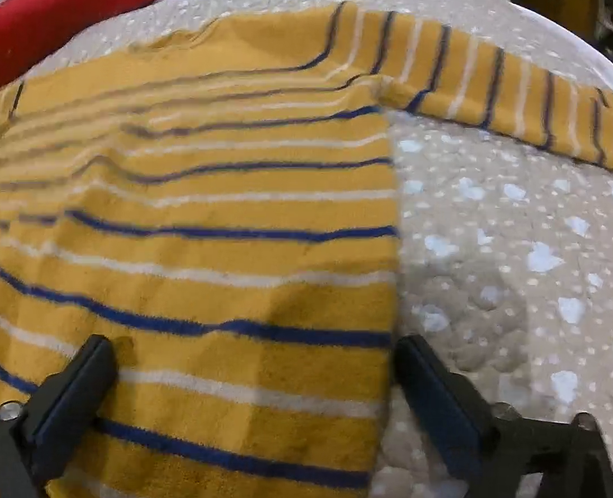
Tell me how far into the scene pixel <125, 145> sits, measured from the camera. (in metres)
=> 0.179 m
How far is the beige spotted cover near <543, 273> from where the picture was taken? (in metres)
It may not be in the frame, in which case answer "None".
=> 0.120 m
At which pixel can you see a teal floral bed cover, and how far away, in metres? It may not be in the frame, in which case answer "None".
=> None
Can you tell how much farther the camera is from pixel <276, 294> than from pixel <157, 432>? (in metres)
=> 0.028 m
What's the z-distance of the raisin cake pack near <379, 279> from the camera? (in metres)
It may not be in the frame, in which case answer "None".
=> None
